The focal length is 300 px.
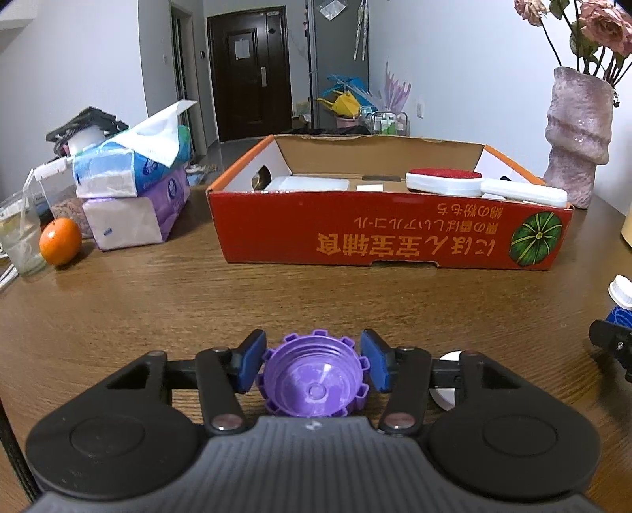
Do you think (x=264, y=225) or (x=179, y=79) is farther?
(x=179, y=79)

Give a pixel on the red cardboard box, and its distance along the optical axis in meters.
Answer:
[387,237], 0.225 meters

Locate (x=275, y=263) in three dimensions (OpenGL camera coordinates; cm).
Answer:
(-3.5, 0.0, -25.6)

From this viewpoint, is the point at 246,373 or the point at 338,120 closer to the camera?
the point at 246,373

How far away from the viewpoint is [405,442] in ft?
0.168

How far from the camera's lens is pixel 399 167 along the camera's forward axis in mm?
404

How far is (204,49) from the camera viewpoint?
10.315ft

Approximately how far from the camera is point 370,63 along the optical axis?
7.341 feet

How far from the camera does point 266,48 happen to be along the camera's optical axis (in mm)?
3410

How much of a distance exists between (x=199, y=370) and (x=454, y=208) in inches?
7.83

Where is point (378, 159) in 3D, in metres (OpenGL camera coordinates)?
(0.092, 0.150, -0.402)

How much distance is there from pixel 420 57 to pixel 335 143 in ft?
4.885

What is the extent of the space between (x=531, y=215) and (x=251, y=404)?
0.815ft

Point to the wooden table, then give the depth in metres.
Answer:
(158, 300), 0.223 metres

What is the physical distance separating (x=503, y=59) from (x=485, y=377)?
1.161 metres

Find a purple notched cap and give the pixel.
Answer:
(314,381)

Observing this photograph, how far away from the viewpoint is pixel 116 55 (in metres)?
1.557

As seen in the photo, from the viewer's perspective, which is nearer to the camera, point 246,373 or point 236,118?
point 246,373

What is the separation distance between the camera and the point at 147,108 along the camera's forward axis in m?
1.929

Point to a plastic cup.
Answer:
(22, 237)

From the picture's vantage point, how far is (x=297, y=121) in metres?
3.911
